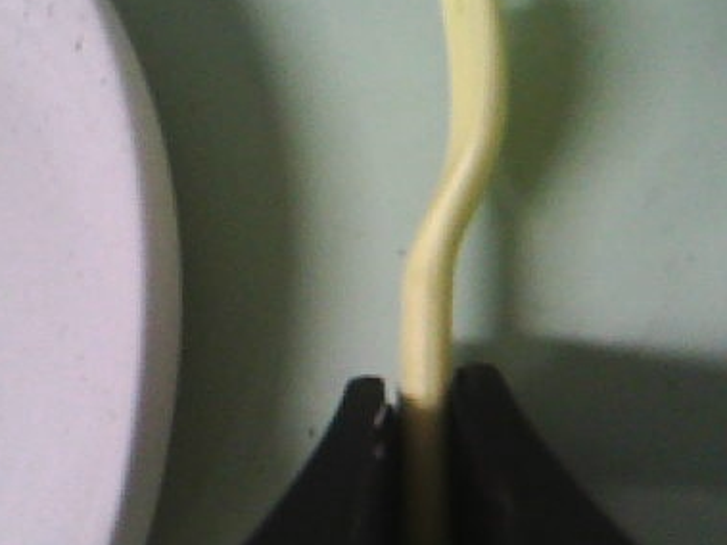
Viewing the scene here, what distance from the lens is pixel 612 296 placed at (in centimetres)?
11.2

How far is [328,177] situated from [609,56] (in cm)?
4.3

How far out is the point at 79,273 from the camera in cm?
15.8

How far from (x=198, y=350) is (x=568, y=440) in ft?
0.19

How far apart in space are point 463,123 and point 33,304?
0.09 metres

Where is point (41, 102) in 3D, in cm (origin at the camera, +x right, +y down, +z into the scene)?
(-5.6, -3.0, 16.8)

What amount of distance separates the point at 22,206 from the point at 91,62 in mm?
29

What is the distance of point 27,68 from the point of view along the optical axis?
0.561 ft

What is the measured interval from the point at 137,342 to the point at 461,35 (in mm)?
60

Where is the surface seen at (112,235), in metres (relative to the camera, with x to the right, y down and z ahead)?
(-0.040, -0.006, 0.155)

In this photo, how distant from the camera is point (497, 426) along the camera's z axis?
0.10 m

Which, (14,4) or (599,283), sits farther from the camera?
(14,4)

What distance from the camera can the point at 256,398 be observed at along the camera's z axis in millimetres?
138

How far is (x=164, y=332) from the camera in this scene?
13.4 centimetres

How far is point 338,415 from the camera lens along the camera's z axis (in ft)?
0.34

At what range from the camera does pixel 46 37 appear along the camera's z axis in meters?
0.17

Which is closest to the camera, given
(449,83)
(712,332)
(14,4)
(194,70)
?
(712,332)

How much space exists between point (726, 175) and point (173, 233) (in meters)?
0.08

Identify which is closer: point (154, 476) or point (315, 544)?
point (315, 544)

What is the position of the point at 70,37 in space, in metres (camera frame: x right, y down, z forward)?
(-0.051, -0.041, 0.164)

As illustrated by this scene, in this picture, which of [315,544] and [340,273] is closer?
[315,544]

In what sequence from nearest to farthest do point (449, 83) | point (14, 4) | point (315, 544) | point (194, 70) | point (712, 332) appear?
point (315, 544) < point (712, 332) < point (449, 83) < point (194, 70) < point (14, 4)

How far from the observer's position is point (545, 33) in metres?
0.12
